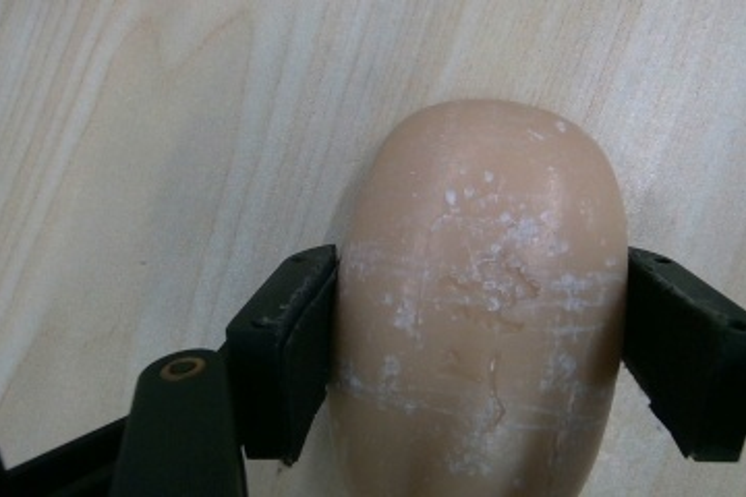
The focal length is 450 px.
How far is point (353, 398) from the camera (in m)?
0.078
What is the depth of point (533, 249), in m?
0.073
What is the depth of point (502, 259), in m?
0.073
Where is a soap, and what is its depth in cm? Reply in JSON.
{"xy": [481, 276], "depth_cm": 7.2}
